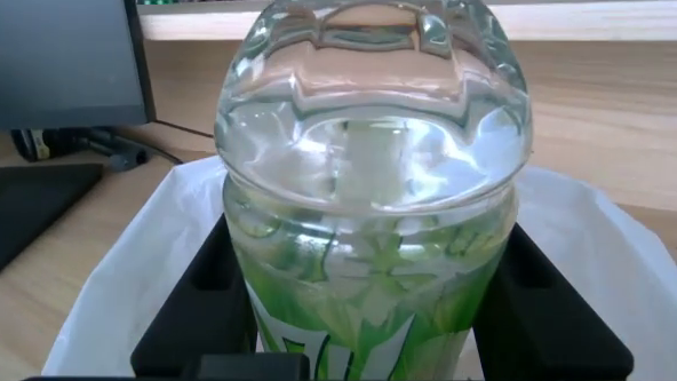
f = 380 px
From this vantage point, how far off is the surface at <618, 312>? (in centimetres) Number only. 15.3
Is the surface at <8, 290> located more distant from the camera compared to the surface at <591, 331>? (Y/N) Y.
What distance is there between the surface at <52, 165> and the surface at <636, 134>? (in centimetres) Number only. 63.3
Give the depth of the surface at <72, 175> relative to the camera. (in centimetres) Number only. 42.0
